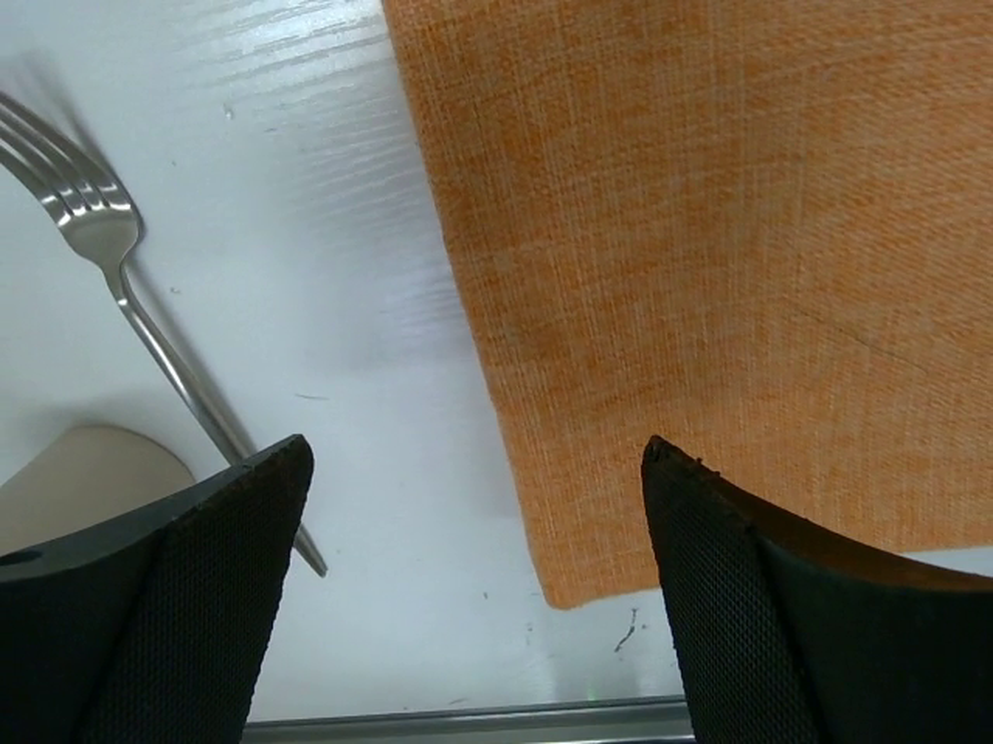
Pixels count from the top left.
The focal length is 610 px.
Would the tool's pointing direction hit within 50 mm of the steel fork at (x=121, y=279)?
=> no
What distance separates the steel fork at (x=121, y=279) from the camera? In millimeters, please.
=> about 193 mm
